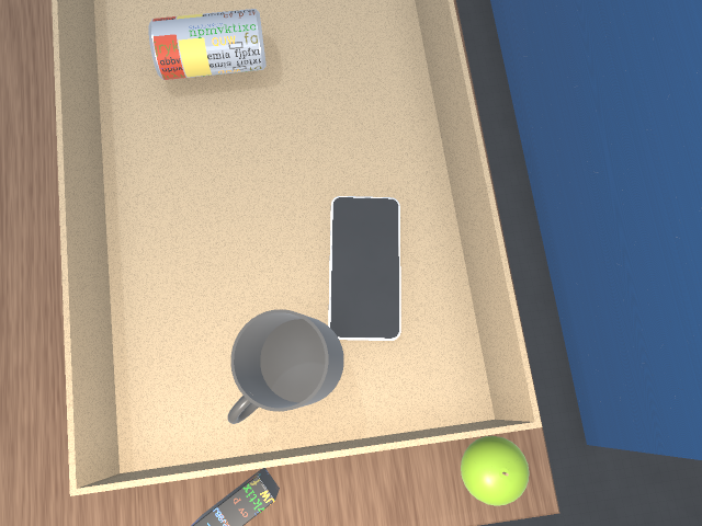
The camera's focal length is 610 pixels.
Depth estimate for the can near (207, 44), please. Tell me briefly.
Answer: It's roughly 65.7 centimetres from the lens.
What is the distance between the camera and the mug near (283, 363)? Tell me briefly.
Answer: Around 63.3 centimetres.
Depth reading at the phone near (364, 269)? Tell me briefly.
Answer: About 66.4 centimetres.
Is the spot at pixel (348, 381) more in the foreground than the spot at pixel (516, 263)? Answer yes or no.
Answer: Yes.
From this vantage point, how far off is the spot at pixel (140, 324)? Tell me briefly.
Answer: Approximately 64.3 centimetres.
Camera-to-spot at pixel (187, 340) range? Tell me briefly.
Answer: It's roughly 64.2 centimetres from the lens.
